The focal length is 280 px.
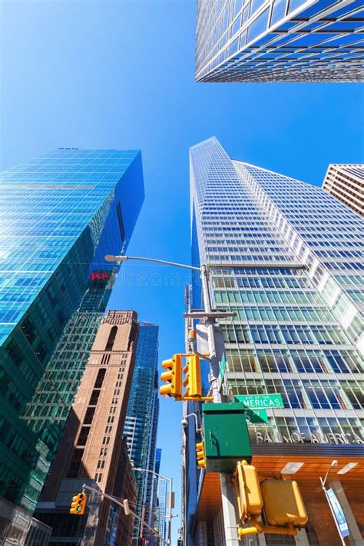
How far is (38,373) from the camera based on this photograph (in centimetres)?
6038

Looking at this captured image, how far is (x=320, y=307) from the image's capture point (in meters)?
40.9

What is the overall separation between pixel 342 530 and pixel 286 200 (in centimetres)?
7296

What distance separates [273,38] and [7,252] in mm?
72007

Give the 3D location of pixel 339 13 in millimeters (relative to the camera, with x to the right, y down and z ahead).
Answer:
(8729, -14427, 15414)

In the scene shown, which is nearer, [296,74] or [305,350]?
[305,350]

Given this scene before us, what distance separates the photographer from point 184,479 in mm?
58406

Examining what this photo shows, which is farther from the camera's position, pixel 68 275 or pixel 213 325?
pixel 68 275

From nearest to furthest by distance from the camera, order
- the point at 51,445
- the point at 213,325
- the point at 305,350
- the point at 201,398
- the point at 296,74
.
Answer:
the point at 201,398 < the point at 213,325 < the point at 305,350 < the point at 296,74 < the point at 51,445

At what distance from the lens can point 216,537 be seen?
27688 millimetres

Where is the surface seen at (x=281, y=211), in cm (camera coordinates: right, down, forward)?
(2423, -1497, 6756)

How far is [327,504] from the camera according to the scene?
22.9 metres

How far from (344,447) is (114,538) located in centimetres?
8566

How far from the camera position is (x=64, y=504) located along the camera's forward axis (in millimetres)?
65000

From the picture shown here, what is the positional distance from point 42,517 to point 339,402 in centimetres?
7726

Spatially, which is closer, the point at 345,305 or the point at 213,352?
the point at 213,352

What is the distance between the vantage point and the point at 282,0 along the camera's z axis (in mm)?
16688

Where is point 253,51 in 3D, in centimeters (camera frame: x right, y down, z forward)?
(698, -2181, 2725)

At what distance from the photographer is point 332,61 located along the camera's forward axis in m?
29.8

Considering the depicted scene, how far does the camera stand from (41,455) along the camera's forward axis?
62.7 meters

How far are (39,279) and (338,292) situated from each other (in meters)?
59.5

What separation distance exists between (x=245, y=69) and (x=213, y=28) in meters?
8.21

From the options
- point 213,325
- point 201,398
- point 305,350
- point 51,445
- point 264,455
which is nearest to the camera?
point 201,398
